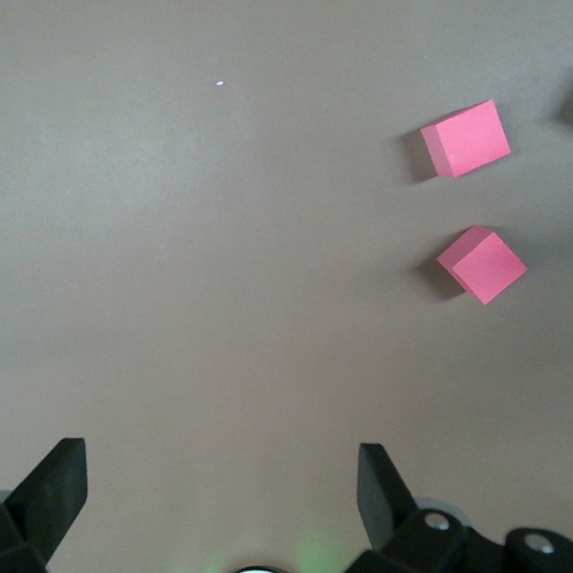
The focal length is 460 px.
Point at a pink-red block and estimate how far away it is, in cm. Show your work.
Position in the image: (480, 262)
Opposite edges: (458, 238), (504, 288)
Apparent size = √((504 − 458)² + (288 − 238)²) = 68 px
Actual size ≈ 7.8 cm
Depth = focal length × actual size / apparent size = 460 × 7.8 / 68 = 52.8 cm
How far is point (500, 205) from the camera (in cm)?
54.9
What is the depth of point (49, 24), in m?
0.54
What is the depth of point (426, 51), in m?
0.51
